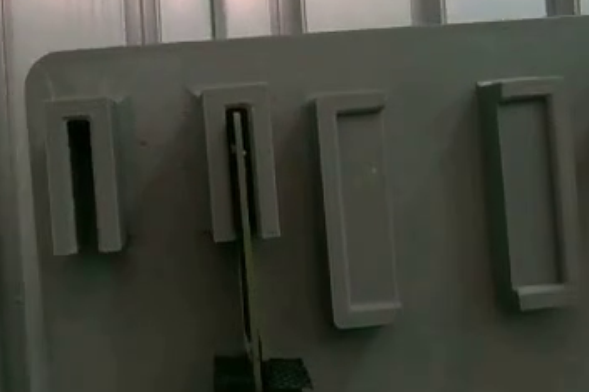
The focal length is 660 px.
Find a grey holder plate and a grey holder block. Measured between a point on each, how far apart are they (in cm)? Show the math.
Grey holder plate: at (471, 272), depth ≈ 17.4 cm
Grey holder block: at (529, 167), depth ≈ 16.9 cm
Difference across the image ≈ 3.1 cm
Depth difference = 17.4 − 16.9 = 0.5 cm
Straight-line distance = √(difference across the image² + depth difference²) = √(3.1² + 0.5²) = 3.1 cm
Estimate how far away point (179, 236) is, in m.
0.170
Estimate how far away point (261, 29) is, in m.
0.181
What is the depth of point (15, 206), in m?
0.177
